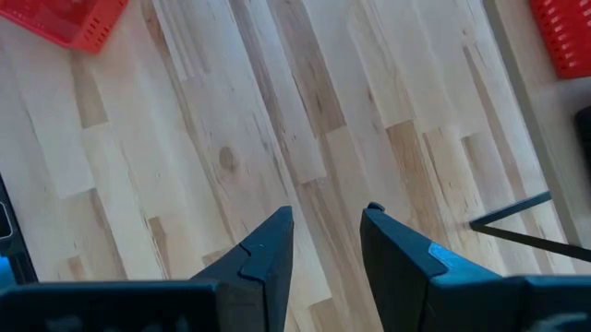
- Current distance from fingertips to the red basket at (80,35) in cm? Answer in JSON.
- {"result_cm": 33.6}
